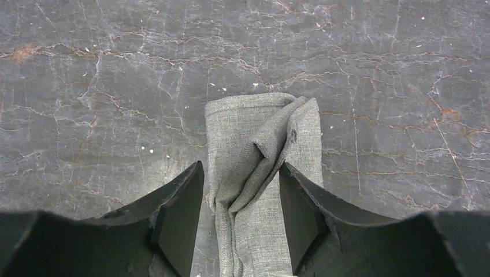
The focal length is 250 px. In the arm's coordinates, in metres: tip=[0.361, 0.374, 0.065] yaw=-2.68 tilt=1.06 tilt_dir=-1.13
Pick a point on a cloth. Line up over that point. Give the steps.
Cloth: pixel (262, 126)
Spot straight below the gripper: (239, 169)
Error right in the picture ≈ 0.015 m
Error up in the picture ≈ 0.028 m
Picture right, in the arm's axes = (cos(yaw), sin(yaw)) = (cos(-2.68), sin(-2.68)) = (-0.895, -0.445)
Picture up, in the arm's axes = (-sin(yaw), cos(yaw)) = (0.445, -0.895)
Move = error right · picture right + error up · picture up = 0.015 · (-0.895, -0.445) + 0.028 · (0.445, -0.895) = (-0.001, -0.032) m
Target = tip + move = (0.361, 0.374) + (-0.001, -0.032) = (0.360, 0.342) m
Distance to move = √((-0.001)² + (-0.032)²) = 0.032 m
Lined up already (within 0.02 m)? 0.032 ≥ 0.02, so no
